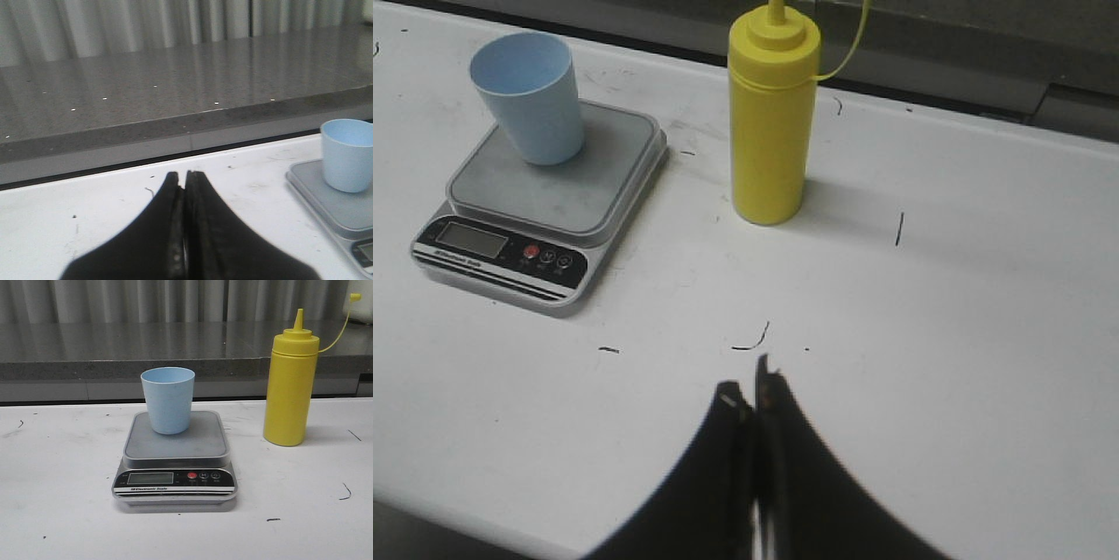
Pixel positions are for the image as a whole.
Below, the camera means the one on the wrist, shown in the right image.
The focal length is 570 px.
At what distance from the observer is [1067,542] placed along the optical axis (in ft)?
1.167

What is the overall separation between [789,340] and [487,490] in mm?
226

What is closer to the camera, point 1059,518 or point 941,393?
point 1059,518

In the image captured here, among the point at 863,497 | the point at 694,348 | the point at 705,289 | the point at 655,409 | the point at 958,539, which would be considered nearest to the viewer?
the point at 863,497

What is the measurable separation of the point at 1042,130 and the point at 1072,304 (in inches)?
7.81

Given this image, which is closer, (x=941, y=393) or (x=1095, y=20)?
(x=941, y=393)

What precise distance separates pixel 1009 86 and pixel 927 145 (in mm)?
94

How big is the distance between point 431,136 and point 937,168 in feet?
1.580

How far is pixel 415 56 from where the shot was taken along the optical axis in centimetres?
62.6

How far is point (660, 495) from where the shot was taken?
74mm

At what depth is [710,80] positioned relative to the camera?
607 mm

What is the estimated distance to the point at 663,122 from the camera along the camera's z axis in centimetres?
56.9

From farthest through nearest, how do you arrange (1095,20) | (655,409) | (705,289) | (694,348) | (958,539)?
(1095,20) > (705,289) > (694,348) > (655,409) > (958,539)

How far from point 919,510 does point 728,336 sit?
0.173 metres

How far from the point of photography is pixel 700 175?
20.84 inches

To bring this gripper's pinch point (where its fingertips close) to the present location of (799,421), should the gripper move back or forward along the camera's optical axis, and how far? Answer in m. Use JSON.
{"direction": "back", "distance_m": 0.023}

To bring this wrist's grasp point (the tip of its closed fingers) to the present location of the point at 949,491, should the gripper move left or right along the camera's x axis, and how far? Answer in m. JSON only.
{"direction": "right", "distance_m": 0.130}

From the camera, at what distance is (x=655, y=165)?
0.510 meters

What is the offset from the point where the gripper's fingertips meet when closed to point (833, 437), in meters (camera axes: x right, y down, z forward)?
(0.059, 0.084, 0.277)

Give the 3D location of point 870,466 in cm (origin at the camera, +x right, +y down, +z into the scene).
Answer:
(8.4, 13.3, 38.2)

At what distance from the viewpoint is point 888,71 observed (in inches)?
22.66

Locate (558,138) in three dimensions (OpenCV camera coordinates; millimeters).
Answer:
(-145, -100, 456)

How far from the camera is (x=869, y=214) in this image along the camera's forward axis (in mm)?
507

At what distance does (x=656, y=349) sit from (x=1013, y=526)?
0.262 m

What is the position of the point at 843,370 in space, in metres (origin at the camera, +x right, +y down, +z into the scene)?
(0.074, 0.076, 0.422)

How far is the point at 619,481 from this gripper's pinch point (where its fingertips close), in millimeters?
291
